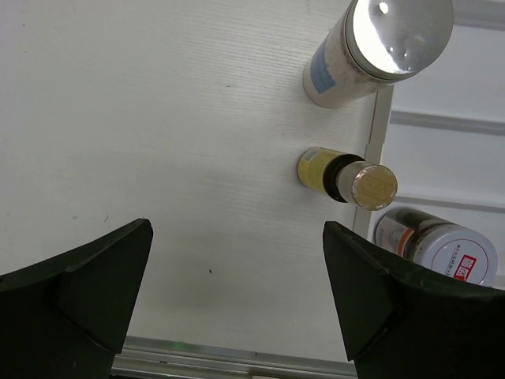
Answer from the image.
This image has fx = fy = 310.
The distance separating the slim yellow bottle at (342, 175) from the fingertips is 8.7 cm.
